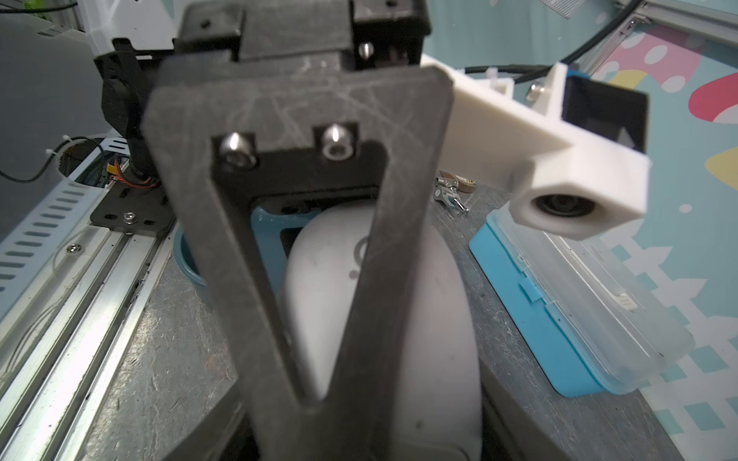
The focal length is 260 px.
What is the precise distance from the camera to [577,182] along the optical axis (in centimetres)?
8.1

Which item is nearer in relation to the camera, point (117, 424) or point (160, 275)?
point (117, 424)

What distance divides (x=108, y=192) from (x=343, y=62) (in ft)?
1.215

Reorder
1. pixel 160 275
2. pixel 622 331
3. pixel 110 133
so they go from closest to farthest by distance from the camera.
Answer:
pixel 160 275 < pixel 622 331 < pixel 110 133

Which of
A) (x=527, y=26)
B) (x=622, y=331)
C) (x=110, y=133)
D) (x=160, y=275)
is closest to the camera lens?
(x=160, y=275)

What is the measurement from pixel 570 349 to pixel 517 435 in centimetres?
37.6

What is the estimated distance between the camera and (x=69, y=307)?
0.740 ft

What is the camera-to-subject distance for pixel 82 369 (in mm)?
206

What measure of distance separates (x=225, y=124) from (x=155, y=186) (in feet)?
1.151

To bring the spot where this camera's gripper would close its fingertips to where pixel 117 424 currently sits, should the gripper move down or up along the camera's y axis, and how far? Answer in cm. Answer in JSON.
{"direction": "down", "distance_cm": 9.1}

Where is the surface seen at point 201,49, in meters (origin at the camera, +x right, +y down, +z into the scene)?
(-0.041, -0.041, 0.065)

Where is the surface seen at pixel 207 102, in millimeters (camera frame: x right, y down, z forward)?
(-33, -24, 55)

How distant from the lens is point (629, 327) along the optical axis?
0.974 ft

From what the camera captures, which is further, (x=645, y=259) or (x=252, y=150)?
(x=645, y=259)

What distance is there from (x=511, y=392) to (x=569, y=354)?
0.301 feet

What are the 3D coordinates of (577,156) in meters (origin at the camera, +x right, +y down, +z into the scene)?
(0.066, -0.019, 0.080)

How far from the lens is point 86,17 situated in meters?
0.209

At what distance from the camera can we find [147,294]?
0.833ft

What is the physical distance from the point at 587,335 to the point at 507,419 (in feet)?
1.203

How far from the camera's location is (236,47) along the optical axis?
0.218 feet

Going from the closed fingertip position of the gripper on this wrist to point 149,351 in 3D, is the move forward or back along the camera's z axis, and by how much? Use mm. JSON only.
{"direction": "forward", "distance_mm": 132}

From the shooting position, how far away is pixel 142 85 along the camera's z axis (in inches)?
9.07

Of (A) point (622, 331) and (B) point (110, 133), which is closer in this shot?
(A) point (622, 331)

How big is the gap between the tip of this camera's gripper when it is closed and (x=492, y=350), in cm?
34.4

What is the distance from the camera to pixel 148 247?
0.282 m

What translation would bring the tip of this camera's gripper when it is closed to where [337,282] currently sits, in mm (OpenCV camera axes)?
(-8, -36, -24)

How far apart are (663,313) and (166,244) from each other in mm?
624
